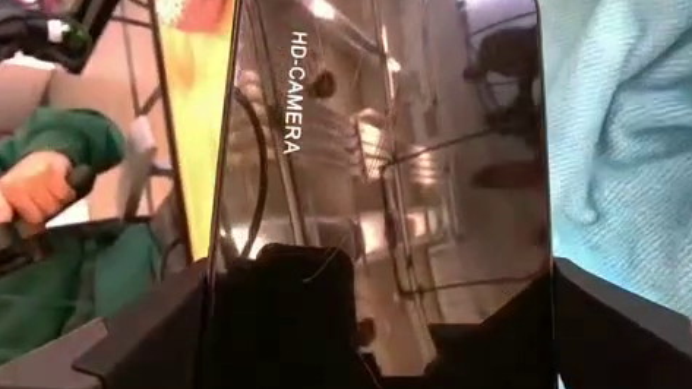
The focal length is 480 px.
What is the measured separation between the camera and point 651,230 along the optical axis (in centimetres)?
16.8

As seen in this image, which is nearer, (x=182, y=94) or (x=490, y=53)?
(x=490, y=53)

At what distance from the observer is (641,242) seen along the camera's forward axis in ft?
0.559

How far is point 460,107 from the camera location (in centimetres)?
10.1

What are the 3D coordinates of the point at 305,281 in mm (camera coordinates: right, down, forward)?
(-8, 17, 91)

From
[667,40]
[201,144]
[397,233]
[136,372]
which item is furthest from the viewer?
[201,144]

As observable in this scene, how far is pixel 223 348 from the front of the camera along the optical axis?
0.087 m

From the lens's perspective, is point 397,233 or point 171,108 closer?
point 397,233

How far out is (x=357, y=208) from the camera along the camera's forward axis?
9.5cm

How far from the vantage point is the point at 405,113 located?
99 millimetres

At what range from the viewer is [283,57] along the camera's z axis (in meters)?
0.098

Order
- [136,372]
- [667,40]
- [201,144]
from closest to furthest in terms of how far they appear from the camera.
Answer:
[136,372]
[667,40]
[201,144]

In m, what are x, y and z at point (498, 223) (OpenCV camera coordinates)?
(0.031, 0.006, 0.098)

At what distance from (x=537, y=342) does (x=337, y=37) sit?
0.074 meters

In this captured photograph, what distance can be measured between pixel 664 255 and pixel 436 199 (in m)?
0.117

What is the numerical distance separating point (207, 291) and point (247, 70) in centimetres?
4.5

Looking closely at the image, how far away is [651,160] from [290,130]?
0.463 ft

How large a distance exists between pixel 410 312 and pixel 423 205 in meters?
0.021

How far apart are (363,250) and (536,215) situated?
3.7 centimetres

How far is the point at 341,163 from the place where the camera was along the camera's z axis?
3.78 inches

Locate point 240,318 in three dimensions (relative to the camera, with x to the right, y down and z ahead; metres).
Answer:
(-0.020, 0.023, 0.088)

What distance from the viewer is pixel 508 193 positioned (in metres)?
0.099
